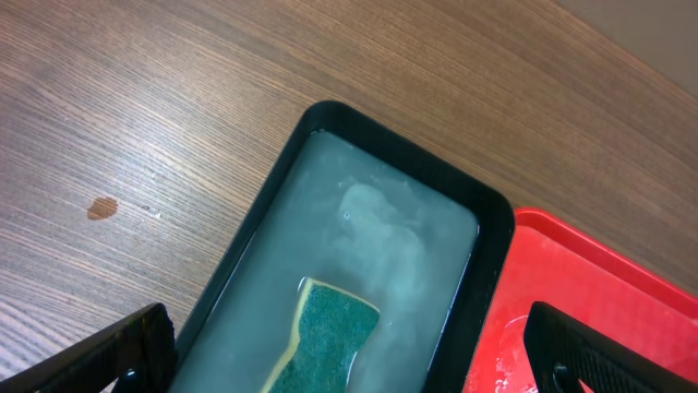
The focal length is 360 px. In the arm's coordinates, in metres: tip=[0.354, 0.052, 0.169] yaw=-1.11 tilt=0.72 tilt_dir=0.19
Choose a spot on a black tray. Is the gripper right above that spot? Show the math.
Black tray: at (331, 116)
Spot straight below the gripper: (293, 296)
Error right in the picture ≈ 0.021 m
Error up in the picture ≈ 0.137 m
Picture right, in the arm's axes = (cos(yaw), sin(yaw)) = (cos(-1.11), sin(-1.11)) = (0.445, -0.896)
Picture up, in the arm's axes = (-sin(yaw), cos(yaw)) = (0.896, 0.445)
Move = error right * picture right + error up * picture up = 0.021 * (0.445, -0.896) + 0.137 * (0.896, 0.445) = (0.132, 0.042) m
Goal = tip + move = (0.354, 0.052) + (0.132, 0.042) = (0.486, 0.094) m
Distance to move = sqrt(0.132^2 + 0.042^2) = 0.139 m
Lined up (within 0.02 m)? 0.139 >= 0.02, so no
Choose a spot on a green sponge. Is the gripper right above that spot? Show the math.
Green sponge: at (335, 320)
Spot straight below the gripper: (293, 296)
Error right in the picture ≈ 0.032 m
Error up in the picture ≈ -0.017 m
Picture right, in the arm's axes = (cos(yaw), sin(yaw)) = (cos(-1.11), sin(-1.11)) = (0.445, -0.896)
Picture up, in the arm's axes = (-sin(yaw), cos(yaw)) = (0.896, 0.445)
Move = error right * picture right + error up * picture up = 0.032 * (0.445, -0.896) + (-0.017) * (0.896, 0.445) = (-0.001, -0.036) m
Goal = tip + move = (0.354, 0.052) + (-0.001, -0.036) = (0.353, 0.016) m
Distance to move = sqrt((-0.001)^2 + (-0.036)^2) = 0.036 m
Lined up (within 0.02 m)? 0.036 >= 0.02, so no
